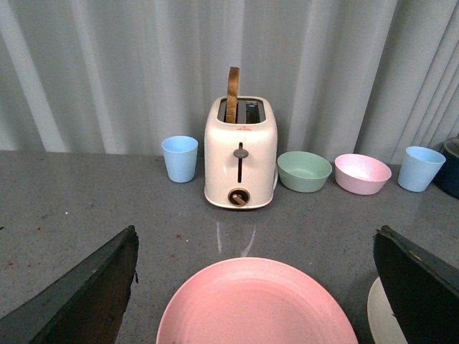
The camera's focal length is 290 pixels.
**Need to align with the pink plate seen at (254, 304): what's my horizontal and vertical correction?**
Shift it 2.7 centimetres right and 27.9 centimetres down.

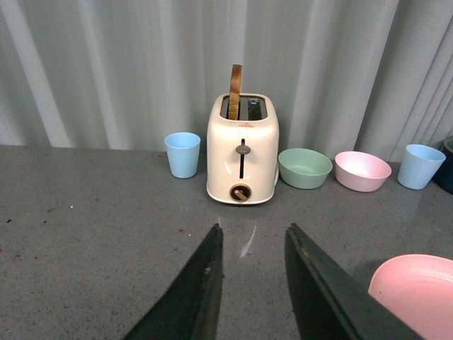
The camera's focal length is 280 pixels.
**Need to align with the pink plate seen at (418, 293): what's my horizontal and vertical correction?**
Shift it 26.4 centimetres right and 27.5 centimetres down.

